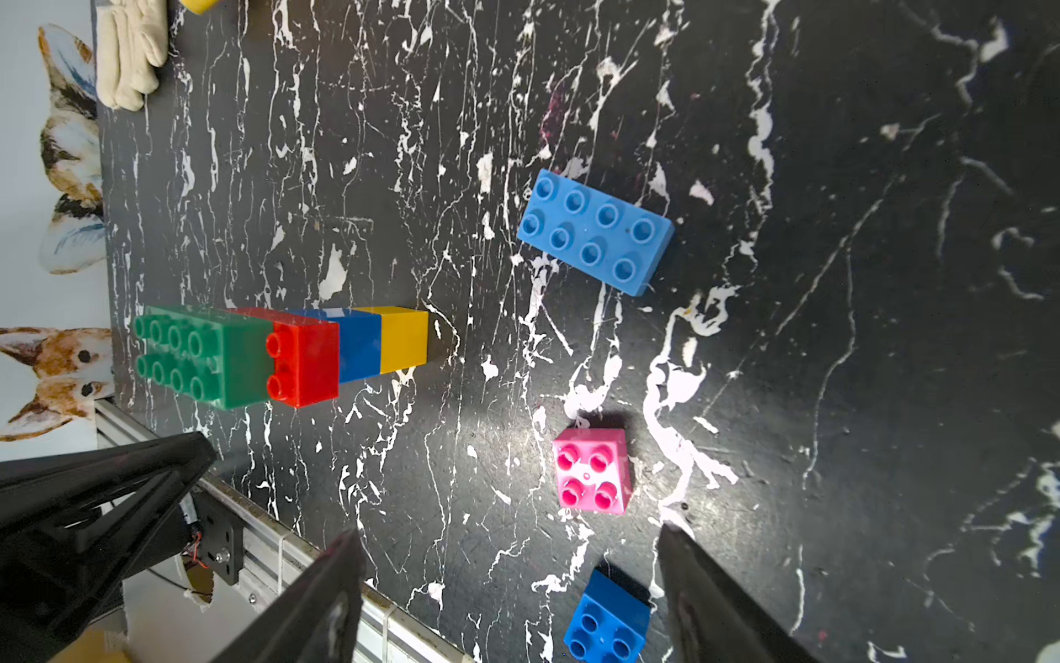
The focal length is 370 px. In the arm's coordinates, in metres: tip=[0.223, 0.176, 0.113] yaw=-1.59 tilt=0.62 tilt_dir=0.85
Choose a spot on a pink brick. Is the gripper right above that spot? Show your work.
Pink brick: at (592, 471)
Spot straight below the gripper: (606, 442)
Offset right in the image ≈ -0.006 m
Offset up in the image ≈ -0.013 m
Image right, in the arm's axes = (cos(yaw), sin(yaw)) = (cos(-1.59), sin(-1.59)) = (-0.019, -1.000)
Image up, in the arm's axes = (-sin(yaw), cos(yaw)) = (1.000, -0.019)
Move = offset right · image right + offset up · image up = -0.006 · (-0.019, -1.000) + (-0.013) · (1.000, -0.019) = (-0.013, 0.006) m
Target = tip + move = (0.223, 0.176) + (-0.013, 0.006) = (0.210, 0.182) m
Length of the move = √((-0.013)² + 0.006²) = 0.014 m
Lined up (within 0.02 m)? 0.014 < 0.02, so yes
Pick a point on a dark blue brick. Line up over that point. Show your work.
Dark blue brick: at (608, 620)
Spot straight below the gripper: (606, 442)
Offset right in the image ≈ 0.004 m
Offset up in the image ≈ -0.081 m
Image right, in the arm's axes = (cos(yaw), sin(yaw)) = (cos(-1.59), sin(-1.59)) = (-0.019, -1.000)
Image up, in the arm's axes = (-sin(yaw), cos(yaw)) = (1.000, -0.019)
Move = offset right · image right + offset up · image up = 0.004 · (-0.019, -1.000) + (-0.081) · (1.000, -0.019) = (-0.081, -0.002) m
Target = tip + move = (0.223, 0.176) + (-0.081, -0.002) = (0.142, 0.174) m
Length of the move = √((-0.081)² + (-0.002)²) = 0.081 m
Lined up already (within 0.02 m)? 0.081 ≥ 0.02, so no
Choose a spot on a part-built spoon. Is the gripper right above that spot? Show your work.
Part-built spoon: at (280, 354)
Spot straight below the gripper: (606, 442)
Offset right in the image ≈ -0.111 m
Offset up in the image ≈ 0.039 m
Image right, in the arm's axes = (cos(yaw), sin(yaw)) = (cos(-1.59), sin(-1.59)) = (-0.019, -1.000)
Image up, in the arm's axes = (-sin(yaw), cos(yaw)) = (1.000, -0.019)
Move = offset right · image right + offset up · image up = -0.111 · (-0.019, -1.000) + 0.039 · (1.000, -0.019) = (0.041, 0.110) m
Target = tip + move = (0.223, 0.176) + (0.041, 0.110) = (0.264, 0.286) m
Length of the move = √(0.041² + 0.110²) = 0.117 m
Lined up (within 0.02 m)? 0.117 ≥ 0.02, so no
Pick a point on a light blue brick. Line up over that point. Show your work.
Light blue brick: at (597, 233)
Spot straight below the gripper: (606, 442)
Offset right in the image ≈ -0.005 m
Offset up in the image ≈ 0.087 m
Image right, in the arm's axes = (cos(yaw), sin(yaw)) = (cos(-1.59), sin(-1.59)) = (-0.019, -1.000)
Image up, in the arm's axes = (-sin(yaw), cos(yaw)) = (1.000, -0.019)
Move = offset right · image right + offset up · image up = -0.005 · (-0.019, -1.000) + 0.087 · (1.000, -0.019) = (0.087, 0.003) m
Target = tip + move = (0.223, 0.176) + (0.087, 0.003) = (0.310, 0.179) m
Length of the move = √(0.087² + 0.003²) = 0.087 m
Lined up already (within 0.02 m)? 0.087 ≥ 0.02, so no
